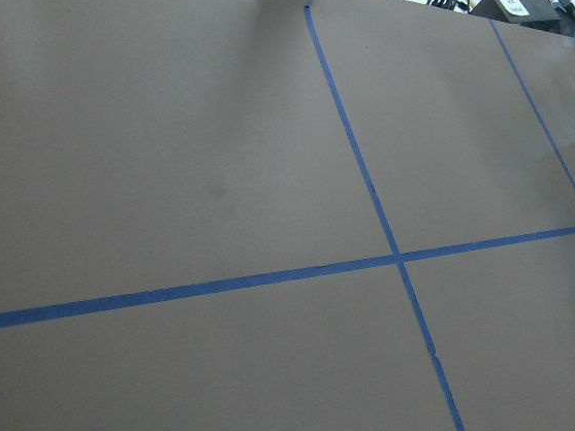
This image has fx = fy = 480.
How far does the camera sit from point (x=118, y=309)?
36 cm.

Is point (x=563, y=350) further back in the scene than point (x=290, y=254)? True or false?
True.

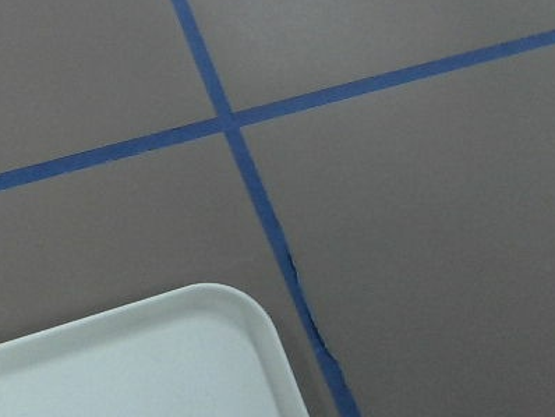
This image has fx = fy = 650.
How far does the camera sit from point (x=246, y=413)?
32 cm.

